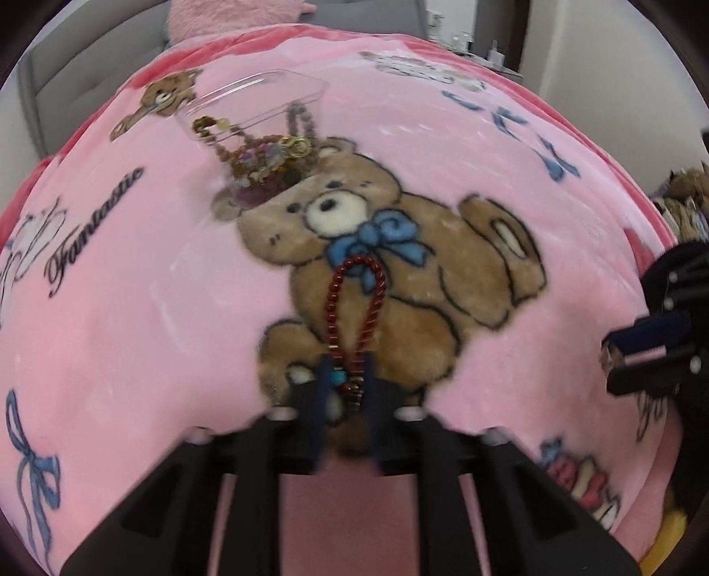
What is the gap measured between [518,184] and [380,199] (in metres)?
0.128

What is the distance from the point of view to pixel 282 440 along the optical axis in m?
0.071

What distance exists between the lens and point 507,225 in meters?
0.164

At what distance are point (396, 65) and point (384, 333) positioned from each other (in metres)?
0.489

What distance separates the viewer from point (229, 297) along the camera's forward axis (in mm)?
141

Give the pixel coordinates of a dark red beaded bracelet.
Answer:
(357, 301)

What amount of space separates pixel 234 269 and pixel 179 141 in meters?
0.223

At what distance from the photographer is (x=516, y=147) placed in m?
0.217

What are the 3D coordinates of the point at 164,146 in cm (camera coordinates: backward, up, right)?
(-22.6, 17.8, -21.9)

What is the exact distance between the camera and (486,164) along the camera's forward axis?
0.196 meters

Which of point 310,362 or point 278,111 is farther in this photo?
point 278,111

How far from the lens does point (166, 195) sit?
187 millimetres

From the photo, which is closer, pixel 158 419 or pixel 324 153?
pixel 158 419

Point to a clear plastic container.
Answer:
(256,106)

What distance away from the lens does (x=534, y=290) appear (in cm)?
14.1

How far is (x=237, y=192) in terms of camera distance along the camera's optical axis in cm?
18.1

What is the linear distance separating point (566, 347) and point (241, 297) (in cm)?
19.1

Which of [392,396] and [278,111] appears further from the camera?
[278,111]

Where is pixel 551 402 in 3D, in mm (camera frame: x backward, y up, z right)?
(-108, -56, 107)
